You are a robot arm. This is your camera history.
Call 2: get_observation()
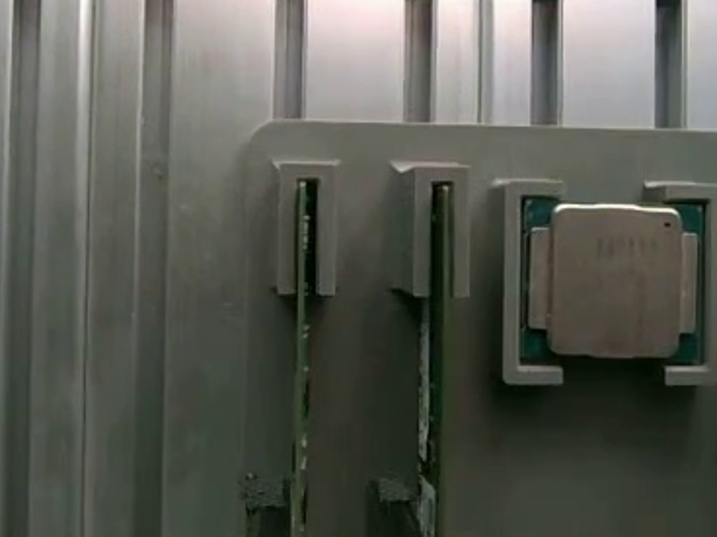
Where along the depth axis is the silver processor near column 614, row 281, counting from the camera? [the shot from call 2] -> ~8.8 in
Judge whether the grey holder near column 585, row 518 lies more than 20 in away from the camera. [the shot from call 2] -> No
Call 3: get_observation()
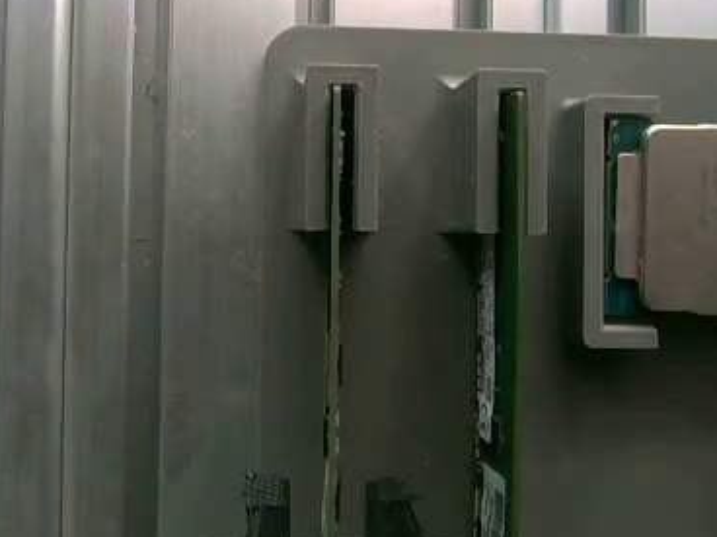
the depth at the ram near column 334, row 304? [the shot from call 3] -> ~6.5 in
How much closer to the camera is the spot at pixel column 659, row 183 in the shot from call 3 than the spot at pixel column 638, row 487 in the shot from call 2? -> 2.6 in
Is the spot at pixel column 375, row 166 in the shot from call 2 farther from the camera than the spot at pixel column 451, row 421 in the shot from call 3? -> Yes
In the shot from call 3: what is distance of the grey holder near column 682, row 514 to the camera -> ~7.8 in
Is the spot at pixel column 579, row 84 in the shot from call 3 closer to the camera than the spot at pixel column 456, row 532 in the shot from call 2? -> Yes
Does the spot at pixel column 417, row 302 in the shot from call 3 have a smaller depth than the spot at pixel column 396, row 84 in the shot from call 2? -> Yes
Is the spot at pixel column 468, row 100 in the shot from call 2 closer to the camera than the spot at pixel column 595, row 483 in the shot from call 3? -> No
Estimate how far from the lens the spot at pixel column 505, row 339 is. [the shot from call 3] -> ~6.6 in
